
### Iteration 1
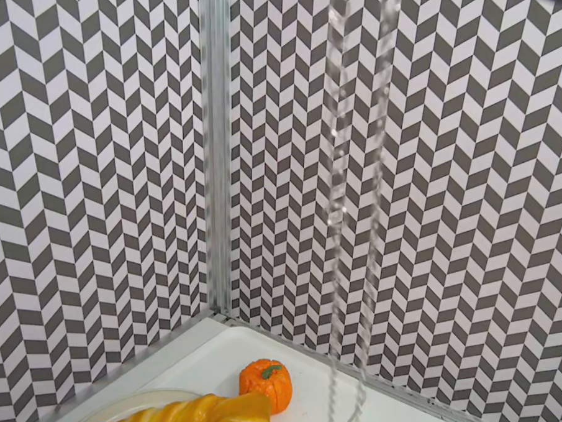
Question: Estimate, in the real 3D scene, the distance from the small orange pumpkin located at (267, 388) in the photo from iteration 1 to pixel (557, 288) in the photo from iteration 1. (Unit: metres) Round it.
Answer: The distance separating the small orange pumpkin located at (267, 388) in the photo from iteration 1 and pixel (557, 288) in the photo from iteration 1 is roughly 0.39 meters.

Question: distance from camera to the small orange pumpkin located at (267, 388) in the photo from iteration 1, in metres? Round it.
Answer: The picture puts the small orange pumpkin located at (267, 388) in the photo from iteration 1 at a depth of 0.52 meters.


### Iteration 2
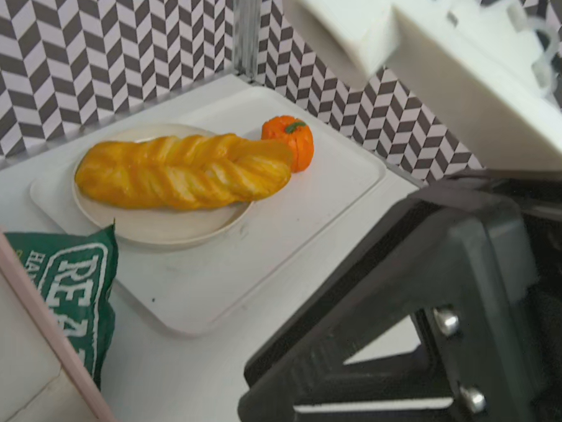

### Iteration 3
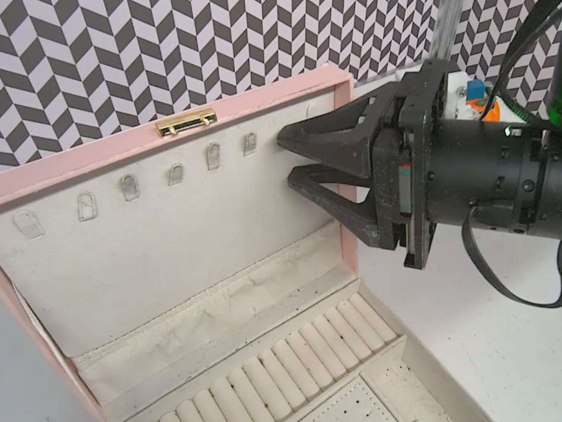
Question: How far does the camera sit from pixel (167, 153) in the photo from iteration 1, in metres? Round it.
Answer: The camera sees pixel (167, 153) in the photo from iteration 1 at a depth of 0.63 meters.

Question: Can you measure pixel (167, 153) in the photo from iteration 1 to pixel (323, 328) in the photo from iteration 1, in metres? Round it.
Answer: The distance separating pixel (167, 153) in the photo from iteration 1 and pixel (323, 328) in the photo from iteration 1 is roughly 0.37 meters.

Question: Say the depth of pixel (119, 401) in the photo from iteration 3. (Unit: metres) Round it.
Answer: Pixel (119, 401) in the photo from iteration 3 lies at roughly 0.32 meters from the camera.

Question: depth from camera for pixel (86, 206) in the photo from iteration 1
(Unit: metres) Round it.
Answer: Pixel (86, 206) in the photo from iteration 1 is at a depth of 0.53 meters.

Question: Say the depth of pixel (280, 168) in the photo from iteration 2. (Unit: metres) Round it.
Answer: Pixel (280, 168) in the photo from iteration 2 is at a depth of 0.48 meters.

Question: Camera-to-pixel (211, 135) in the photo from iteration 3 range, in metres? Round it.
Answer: The estimated depth of pixel (211, 135) in the photo from iteration 3 from the camera is 0.27 meters.

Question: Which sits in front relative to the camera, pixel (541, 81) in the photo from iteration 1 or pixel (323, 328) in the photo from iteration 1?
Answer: Checking pixel (541, 81) in the photo from iteration 1 against pixel (323, 328) in the photo from iteration 1, the one with less depth is pixel (541, 81) in the photo from iteration 1.

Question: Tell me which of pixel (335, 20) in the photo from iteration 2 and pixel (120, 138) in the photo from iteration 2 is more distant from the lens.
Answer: Given pixel (335, 20) in the photo from iteration 2 and pixel (120, 138) in the photo from iteration 2, the farther one from the lens is pixel (120, 138) in the photo from iteration 2.

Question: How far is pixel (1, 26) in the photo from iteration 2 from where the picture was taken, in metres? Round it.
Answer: The range from the camera to pixel (1, 26) in the photo from iteration 2 is 0.46 meters.

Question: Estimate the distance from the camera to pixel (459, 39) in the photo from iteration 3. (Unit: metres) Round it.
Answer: Measured from the camera, pixel (459, 39) in the photo from iteration 3 is 0.82 meters away.

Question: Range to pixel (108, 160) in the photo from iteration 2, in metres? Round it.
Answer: Seen from the camera, pixel (108, 160) in the photo from iteration 2 lies at a depth of 0.48 meters.

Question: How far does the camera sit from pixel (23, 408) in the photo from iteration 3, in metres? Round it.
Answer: Measured from the camera, pixel (23, 408) in the photo from iteration 3 is 0.38 meters away.

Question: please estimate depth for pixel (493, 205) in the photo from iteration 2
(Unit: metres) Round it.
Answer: Measured from the camera, pixel (493, 205) in the photo from iteration 2 is 0.10 meters away.

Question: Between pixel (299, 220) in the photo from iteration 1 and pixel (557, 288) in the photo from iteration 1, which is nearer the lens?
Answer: Between pixel (557, 288) in the photo from iteration 1 and pixel (299, 220) in the photo from iteration 1, the one more in the foreground is pixel (557, 288) in the photo from iteration 1.

